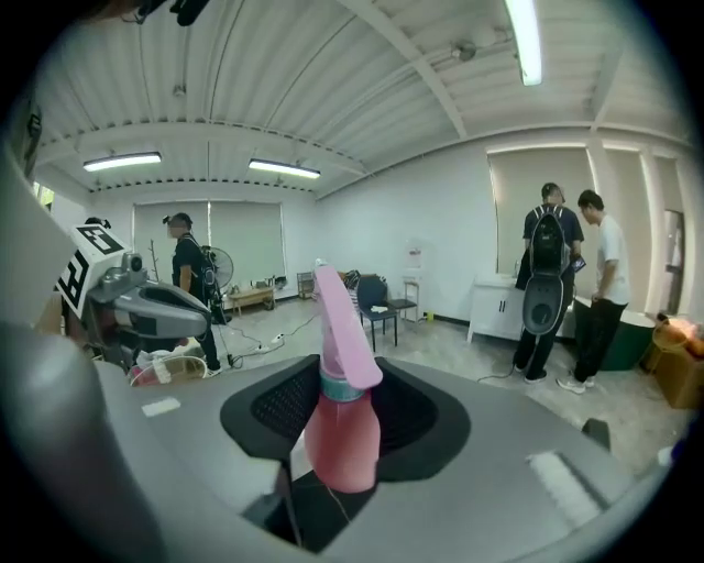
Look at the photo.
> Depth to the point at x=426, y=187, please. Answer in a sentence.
It's 2.27 m away.
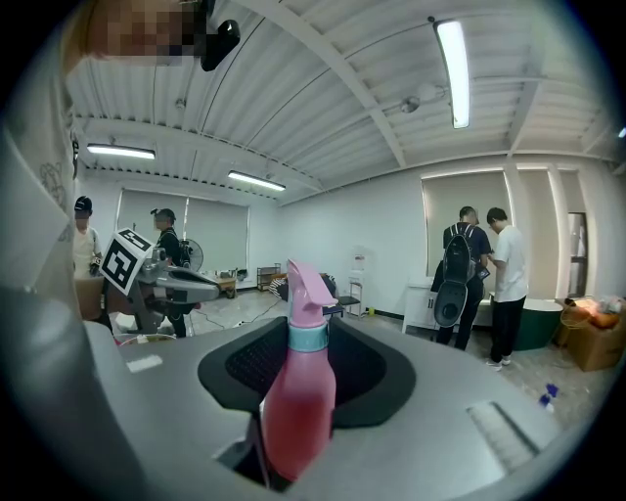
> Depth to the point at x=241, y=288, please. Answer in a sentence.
It's 3.94 m away.
